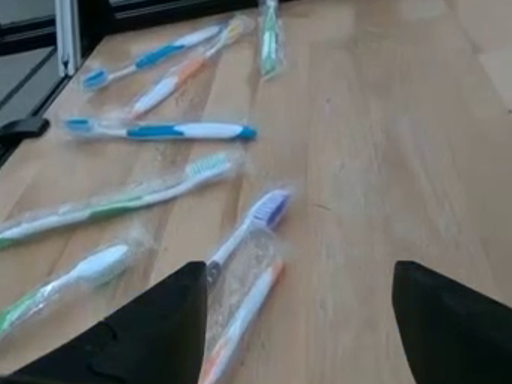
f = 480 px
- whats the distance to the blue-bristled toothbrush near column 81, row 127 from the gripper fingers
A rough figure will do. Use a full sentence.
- The distance separating the blue-bristled toothbrush near column 81, row 127 from the fingertips is 0.38 meters.
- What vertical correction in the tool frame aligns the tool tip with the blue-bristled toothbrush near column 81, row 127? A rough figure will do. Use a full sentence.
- The gripper's vertical error to the blue-bristled toothbrush near column 81, row 127, expressed in its own frame, is 0.04 meters down.
